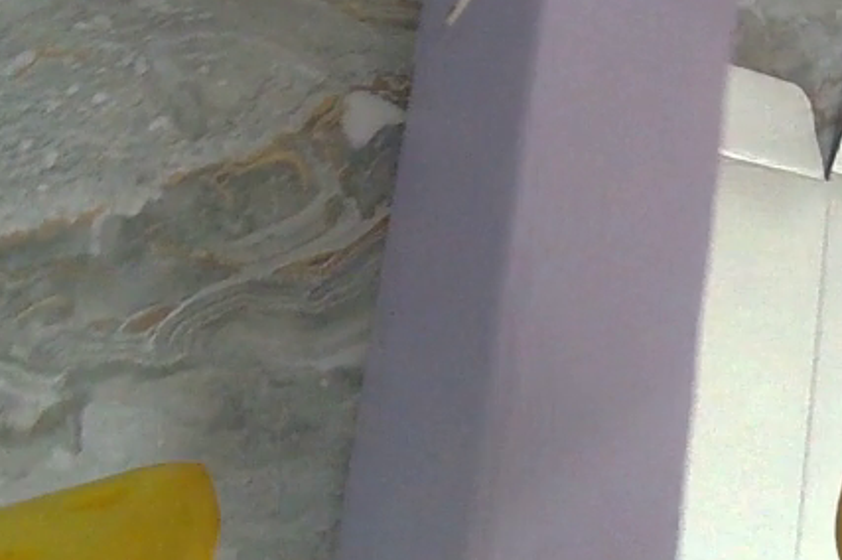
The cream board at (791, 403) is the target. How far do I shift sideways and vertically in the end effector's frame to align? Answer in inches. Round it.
Go 4 in to the right and 5 in down.

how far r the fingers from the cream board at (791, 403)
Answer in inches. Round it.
It measures 10 in.

